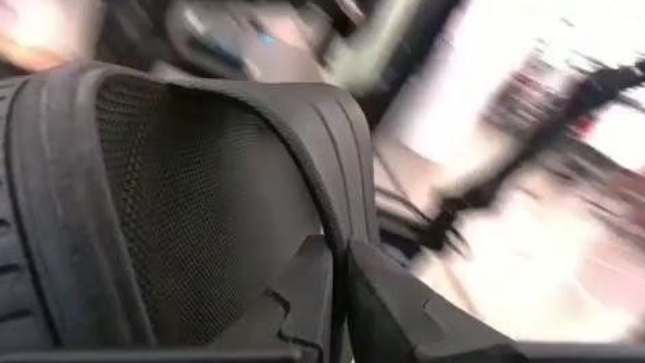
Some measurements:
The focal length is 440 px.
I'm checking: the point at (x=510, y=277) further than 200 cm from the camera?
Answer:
Yes.
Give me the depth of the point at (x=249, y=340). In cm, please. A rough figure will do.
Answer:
About 6 cm.
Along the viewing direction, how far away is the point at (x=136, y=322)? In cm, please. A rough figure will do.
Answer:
About 8 cm.
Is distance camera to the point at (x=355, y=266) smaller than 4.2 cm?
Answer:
No.
